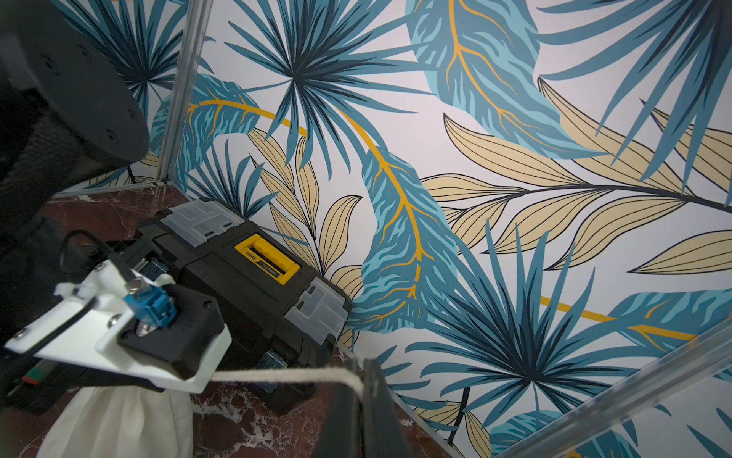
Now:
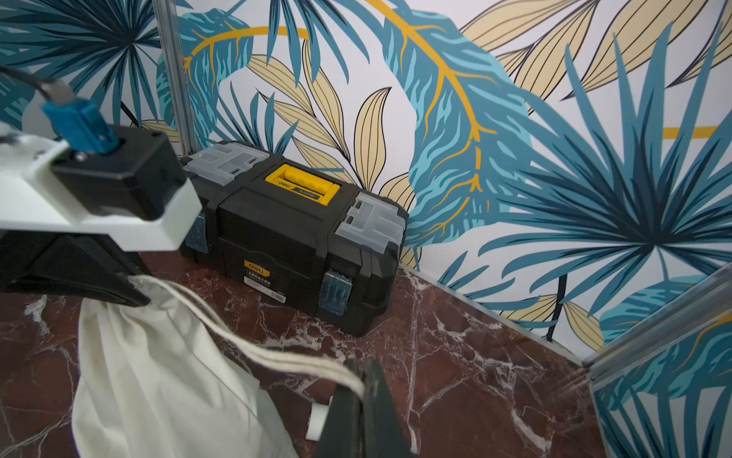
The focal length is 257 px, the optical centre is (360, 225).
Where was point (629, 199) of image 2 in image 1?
[517, 339]
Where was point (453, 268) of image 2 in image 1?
[382, 357]
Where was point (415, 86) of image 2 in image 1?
[380, 204]
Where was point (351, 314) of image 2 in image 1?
[279, 394]
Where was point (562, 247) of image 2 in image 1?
[468, 363]
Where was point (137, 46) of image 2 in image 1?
[150, 84]
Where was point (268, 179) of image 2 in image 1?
[237, 247]
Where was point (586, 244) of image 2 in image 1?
[486, 366]
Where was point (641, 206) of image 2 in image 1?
[524, 347]
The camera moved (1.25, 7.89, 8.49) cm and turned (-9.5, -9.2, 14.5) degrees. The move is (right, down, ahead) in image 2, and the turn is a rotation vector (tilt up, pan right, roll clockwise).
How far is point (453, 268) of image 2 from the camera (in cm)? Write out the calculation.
Same point in image 1: (382, 357)
Lens distortion: small, but non-square pixels can throw off triangulation
Estimated depth ≈ 62.4 cm
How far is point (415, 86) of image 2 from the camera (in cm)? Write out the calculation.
Same point in image 1: (380, 204)
Lens distortion: small, but non-square pixels can throw off triangulation
Estimated depth ≈ 48.7 cm
